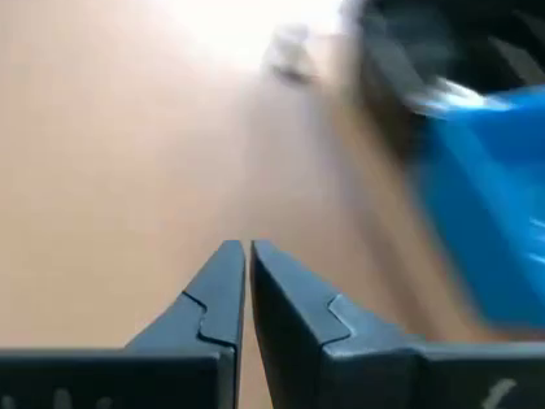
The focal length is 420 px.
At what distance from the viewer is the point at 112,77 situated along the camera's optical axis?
0.340m

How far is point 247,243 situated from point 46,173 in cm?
15.4

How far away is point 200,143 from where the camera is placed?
32.8 centimetres

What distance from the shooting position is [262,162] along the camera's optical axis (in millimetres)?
331

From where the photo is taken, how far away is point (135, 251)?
0.278 m

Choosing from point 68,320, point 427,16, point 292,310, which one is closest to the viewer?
point 292,310

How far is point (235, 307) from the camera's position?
2.78 inches

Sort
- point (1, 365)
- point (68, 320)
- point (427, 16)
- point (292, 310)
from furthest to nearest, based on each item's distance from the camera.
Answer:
point (427, 16), point (68, 320), point (292, 310), point (1, 365)

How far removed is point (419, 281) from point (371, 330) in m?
0.259

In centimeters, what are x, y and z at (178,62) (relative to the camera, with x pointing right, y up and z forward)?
(-8.3, 12.4, 36.1)

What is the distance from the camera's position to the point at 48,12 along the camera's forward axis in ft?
1.177

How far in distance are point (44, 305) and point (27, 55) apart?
217 millimetres

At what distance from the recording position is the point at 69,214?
0.917 ft

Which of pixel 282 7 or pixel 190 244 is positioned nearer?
pixel 190 244

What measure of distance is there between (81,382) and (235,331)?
1.27 inches

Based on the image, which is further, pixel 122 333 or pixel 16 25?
pixel 16 25

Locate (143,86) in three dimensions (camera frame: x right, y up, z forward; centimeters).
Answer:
(-10.8, 9.9, 34.2)

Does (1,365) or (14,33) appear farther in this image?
(14,33)

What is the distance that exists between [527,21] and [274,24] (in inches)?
8.00

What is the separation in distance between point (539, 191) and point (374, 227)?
11.2 cm

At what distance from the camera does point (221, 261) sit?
9.0 cm

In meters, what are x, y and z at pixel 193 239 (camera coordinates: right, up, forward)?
(-0.055, -0.024, 0.291)

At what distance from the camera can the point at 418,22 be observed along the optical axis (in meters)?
0.335
